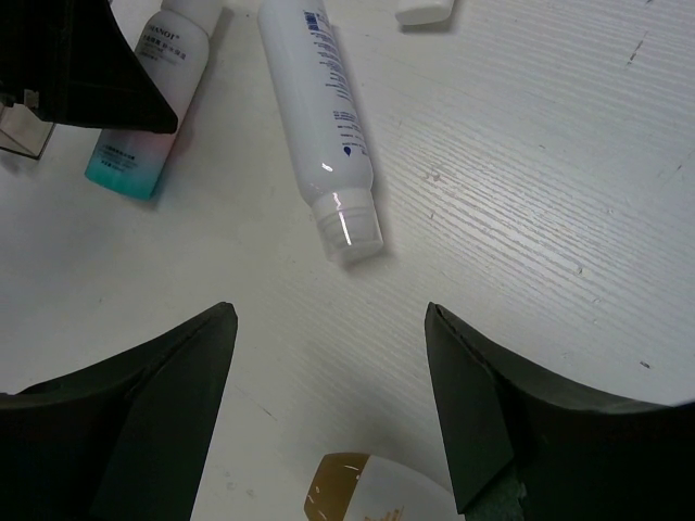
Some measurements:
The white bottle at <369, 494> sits 218 millimetres from the camera.
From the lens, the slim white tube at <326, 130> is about 228 millimetres away.
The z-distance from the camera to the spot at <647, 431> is 44 millimetres.
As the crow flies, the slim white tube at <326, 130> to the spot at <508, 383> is 180 millimetres.
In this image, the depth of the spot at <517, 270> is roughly 223 millimetres.
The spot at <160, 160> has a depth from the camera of 299 millimetres.
